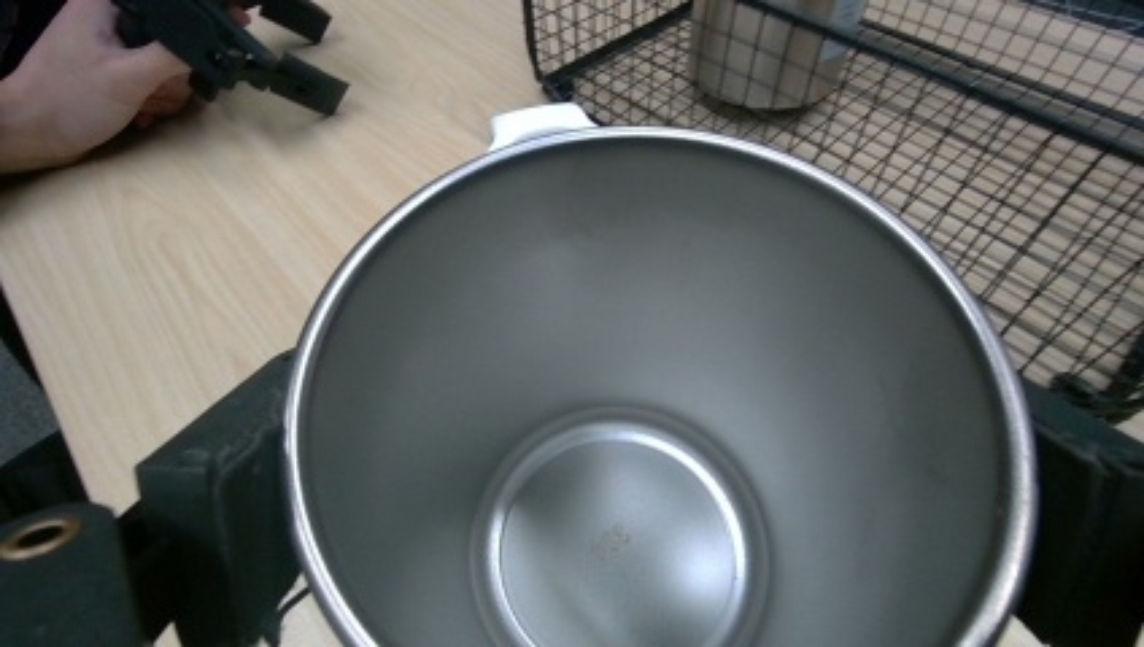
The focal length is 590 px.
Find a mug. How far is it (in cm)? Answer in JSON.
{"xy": [648, 405], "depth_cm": 11.1}
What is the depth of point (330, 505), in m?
0.071
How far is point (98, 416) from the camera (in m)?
0.248
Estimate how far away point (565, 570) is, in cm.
10.0
